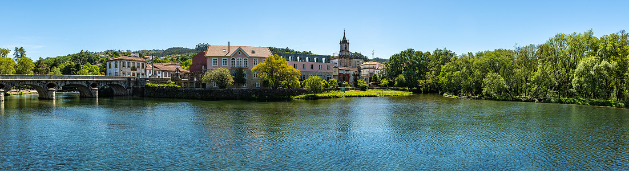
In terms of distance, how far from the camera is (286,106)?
4528 cm

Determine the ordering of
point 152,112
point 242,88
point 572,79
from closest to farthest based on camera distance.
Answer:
point 152,112
point 572,79
point 242,88

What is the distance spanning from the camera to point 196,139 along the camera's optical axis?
73.4ft

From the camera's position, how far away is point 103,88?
6756 cm

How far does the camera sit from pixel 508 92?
57750 millimetres

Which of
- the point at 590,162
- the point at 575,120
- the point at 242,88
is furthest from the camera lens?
the point at 242,88

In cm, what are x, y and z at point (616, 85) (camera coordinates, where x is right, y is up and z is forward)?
(4046, 4, 4503)

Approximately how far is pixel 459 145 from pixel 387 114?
15586 millimetres

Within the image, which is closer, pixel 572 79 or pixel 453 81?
pixel 572 79

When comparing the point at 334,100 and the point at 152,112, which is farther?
the point at 334,100

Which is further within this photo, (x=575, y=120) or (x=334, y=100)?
(x=334, y=100)

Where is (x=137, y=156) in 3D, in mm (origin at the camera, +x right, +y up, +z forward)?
(-9421, -3790, 17938)

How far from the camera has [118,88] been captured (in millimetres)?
67000

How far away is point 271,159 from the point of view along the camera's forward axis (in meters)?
17.6

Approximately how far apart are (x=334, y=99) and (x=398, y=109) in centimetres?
1824

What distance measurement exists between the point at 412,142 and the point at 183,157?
45.6 feet

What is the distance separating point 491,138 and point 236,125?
63.9ft

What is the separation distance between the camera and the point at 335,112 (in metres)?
38.5

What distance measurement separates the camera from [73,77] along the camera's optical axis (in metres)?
56.5

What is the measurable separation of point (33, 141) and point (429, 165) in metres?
24.0

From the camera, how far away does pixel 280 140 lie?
22156mm

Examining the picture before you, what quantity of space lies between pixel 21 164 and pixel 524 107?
164 feet

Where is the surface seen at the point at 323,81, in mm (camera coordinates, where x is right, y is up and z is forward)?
(1685, 815, 64062)
